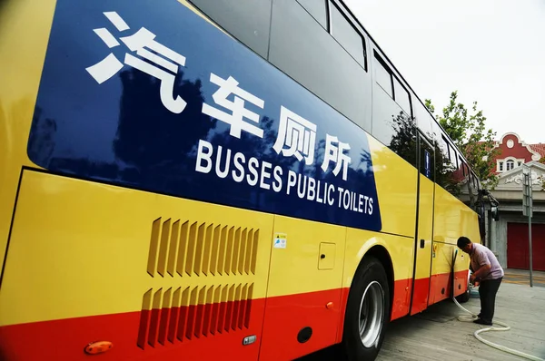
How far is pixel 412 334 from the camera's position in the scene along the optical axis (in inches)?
216

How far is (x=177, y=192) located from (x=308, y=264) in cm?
138

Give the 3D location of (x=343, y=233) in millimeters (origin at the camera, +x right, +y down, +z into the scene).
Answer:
(651, 485, 3295)

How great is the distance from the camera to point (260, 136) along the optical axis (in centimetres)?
238

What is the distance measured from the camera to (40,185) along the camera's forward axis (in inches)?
53.0

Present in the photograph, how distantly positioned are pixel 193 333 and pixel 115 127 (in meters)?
1.15

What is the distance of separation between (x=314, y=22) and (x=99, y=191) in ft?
7.80

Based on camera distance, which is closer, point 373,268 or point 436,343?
point 373,268

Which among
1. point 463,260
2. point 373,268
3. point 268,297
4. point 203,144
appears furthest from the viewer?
point 463,260

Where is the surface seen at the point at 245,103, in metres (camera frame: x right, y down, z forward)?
(-0.17, -0.49, 2.28)

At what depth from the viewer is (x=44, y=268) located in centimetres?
136

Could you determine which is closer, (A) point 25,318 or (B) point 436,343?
(A) point 25,318

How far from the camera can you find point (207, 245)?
6.61 feet

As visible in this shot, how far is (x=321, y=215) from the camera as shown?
2.96 meters

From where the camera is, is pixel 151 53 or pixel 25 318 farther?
pixel 151 53

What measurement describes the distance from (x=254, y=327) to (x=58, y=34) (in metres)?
1.91

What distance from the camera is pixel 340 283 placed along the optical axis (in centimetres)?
326

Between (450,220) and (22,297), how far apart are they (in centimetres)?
687

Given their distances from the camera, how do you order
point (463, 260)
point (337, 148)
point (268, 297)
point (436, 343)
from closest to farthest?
point (268, 297)
point (337, 148)
point (436, 343)
point (463, 260)

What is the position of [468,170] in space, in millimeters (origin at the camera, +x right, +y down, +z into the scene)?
(4940, -241, 9102)

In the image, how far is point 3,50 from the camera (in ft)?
4.23

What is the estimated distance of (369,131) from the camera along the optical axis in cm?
392

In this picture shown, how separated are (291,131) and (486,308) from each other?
19.8 feet
